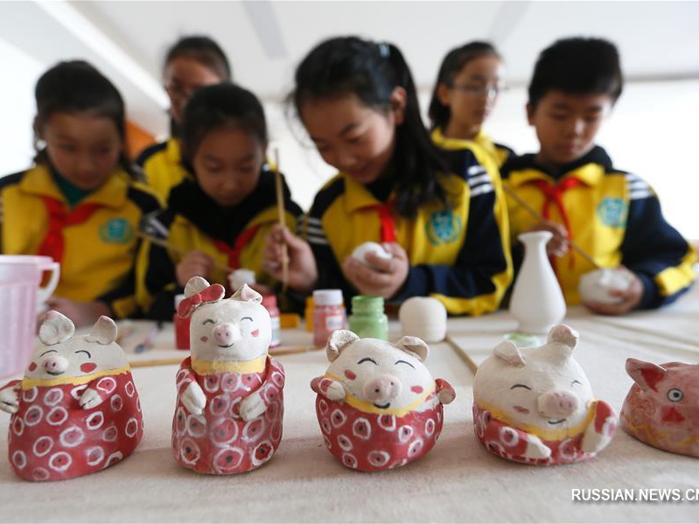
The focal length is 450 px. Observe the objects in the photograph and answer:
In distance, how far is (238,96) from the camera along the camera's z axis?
1053 mm

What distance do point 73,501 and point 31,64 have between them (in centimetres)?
273

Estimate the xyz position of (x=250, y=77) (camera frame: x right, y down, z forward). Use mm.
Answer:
(-691, -1289, 3154)

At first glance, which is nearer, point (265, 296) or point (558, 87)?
point (265, 296)

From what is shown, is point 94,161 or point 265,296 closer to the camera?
point 265,296

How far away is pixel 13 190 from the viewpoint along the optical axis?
113 centimetres

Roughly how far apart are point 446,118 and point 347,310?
2.77 ft

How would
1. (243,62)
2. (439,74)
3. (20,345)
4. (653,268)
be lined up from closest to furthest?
1. (20,345)
2. (653,268)
3. (439,74)
4. (243,62)

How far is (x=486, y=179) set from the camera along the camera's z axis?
111 cm

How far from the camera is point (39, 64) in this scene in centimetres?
238

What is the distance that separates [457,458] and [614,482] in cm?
11

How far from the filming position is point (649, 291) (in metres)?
1.00

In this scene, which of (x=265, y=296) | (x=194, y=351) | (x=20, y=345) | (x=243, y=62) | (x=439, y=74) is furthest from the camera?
(x=243, y=62)

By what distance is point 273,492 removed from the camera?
33cm

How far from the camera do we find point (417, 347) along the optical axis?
1.32ft

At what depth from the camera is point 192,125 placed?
3.36 feet

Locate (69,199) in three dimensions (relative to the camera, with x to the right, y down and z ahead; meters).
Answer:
(-0.72, -0.16, 1.16)

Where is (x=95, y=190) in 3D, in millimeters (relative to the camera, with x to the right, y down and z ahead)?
(-661, -187, 1169)

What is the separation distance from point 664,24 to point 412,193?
2.40m

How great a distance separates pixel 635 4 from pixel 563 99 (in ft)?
5.56

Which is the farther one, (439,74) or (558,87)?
(439,74)

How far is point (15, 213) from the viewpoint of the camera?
44.2 inches

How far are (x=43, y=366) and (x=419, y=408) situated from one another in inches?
12.0
